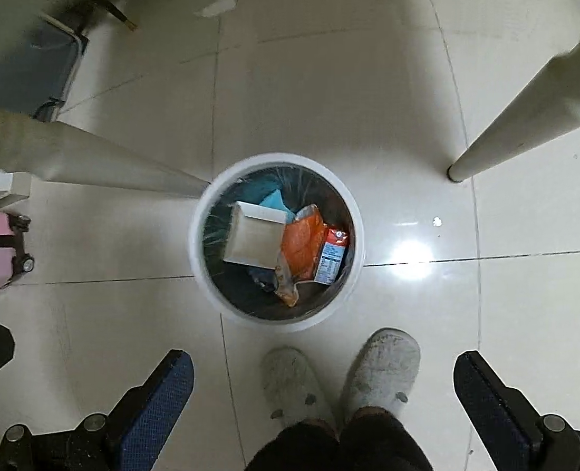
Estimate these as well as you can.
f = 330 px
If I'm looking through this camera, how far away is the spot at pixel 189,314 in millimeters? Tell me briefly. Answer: Maybe 734 millimetres.
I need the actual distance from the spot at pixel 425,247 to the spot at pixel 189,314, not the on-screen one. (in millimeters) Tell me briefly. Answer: About 557 millimetres, straight-line.
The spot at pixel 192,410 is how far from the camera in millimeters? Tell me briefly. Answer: Close to 729 millimetres.
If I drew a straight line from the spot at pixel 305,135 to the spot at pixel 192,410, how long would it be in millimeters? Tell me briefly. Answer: Approximately 727 millimetres.
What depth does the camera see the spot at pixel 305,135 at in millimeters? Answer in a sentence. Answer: It's about 701 millimetres away.
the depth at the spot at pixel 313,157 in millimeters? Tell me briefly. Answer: Maybe 694 millimetres.
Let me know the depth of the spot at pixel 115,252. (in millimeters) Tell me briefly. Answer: Maybe 787 millimetres.
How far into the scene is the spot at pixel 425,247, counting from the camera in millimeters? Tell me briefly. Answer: Close to 640 millimetres.
